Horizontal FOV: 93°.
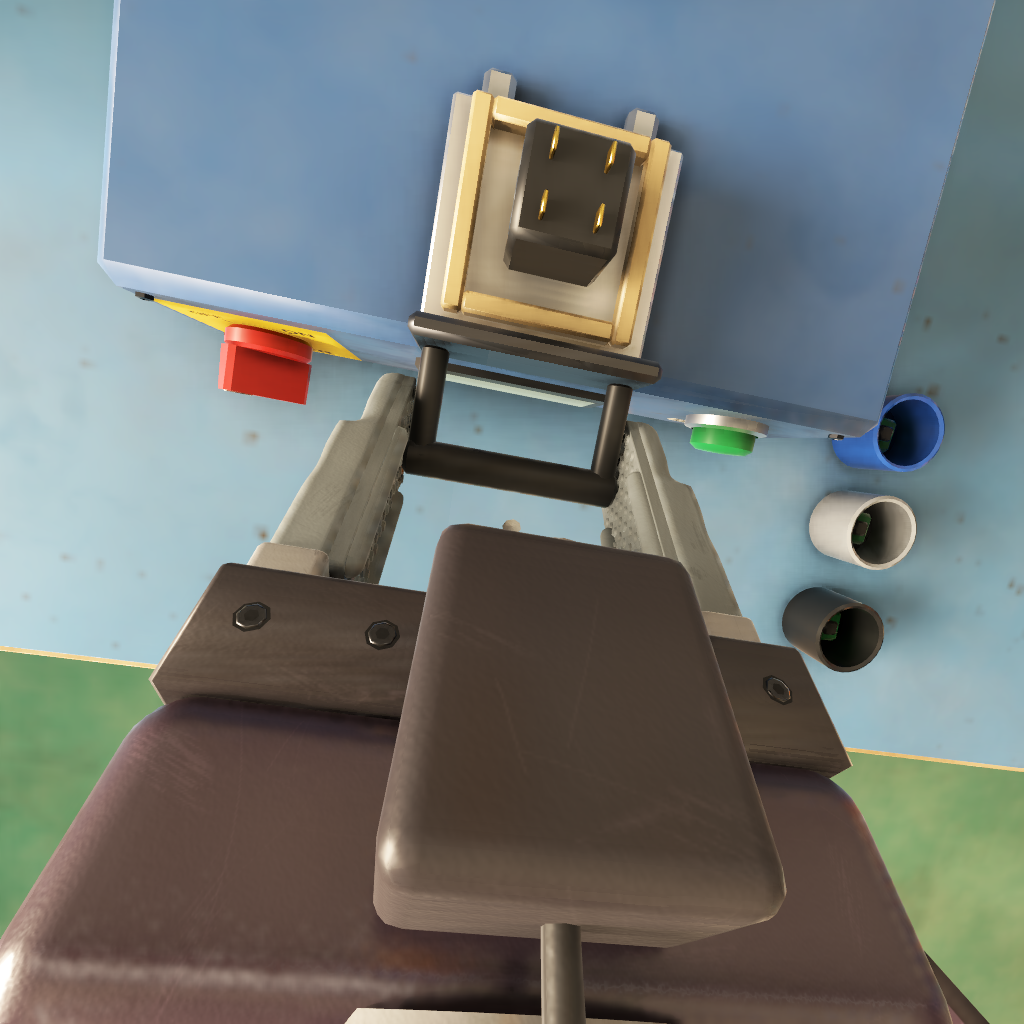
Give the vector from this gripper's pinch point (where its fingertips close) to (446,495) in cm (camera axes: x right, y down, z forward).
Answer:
(-3.6, 1.6, 10.2)

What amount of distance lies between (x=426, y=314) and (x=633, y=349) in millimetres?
66

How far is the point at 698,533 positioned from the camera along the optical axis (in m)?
0.115

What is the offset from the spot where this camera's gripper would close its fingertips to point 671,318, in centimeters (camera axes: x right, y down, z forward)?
(5.5, -4.2, 1.0)

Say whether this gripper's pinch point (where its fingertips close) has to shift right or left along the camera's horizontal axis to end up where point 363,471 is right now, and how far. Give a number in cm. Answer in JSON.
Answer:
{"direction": "left", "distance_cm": 3.4}

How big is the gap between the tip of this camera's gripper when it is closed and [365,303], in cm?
6.5

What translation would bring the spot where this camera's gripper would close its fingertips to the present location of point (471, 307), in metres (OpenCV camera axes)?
(-0.013, -0.034, -0.017)

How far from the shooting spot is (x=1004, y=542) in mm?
294

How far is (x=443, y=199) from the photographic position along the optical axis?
0.140 meters

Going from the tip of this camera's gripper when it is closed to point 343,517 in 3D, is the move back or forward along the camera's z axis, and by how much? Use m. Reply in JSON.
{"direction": "back", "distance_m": 0.061}

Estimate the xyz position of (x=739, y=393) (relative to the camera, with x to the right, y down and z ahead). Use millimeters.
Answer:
(82, -43, 173)

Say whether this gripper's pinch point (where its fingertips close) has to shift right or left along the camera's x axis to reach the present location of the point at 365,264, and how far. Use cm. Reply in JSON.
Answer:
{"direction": "left", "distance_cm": 4.8}

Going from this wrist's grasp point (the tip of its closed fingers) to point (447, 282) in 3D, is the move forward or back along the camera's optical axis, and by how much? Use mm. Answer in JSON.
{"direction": "back", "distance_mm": 19}

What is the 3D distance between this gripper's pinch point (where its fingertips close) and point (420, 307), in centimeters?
5.3

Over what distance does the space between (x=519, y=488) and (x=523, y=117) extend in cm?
10.3

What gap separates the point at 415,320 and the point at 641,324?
7.1 centimetres

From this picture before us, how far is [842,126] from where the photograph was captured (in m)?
0.162

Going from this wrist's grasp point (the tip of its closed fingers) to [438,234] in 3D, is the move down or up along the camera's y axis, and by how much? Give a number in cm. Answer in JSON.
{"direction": "up", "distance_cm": 5.7}

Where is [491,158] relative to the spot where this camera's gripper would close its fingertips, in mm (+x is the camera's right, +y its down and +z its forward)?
(-7, -78, -17)

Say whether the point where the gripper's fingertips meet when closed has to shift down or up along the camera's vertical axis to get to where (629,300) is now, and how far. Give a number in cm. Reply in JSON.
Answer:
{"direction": "up", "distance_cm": 3.8}
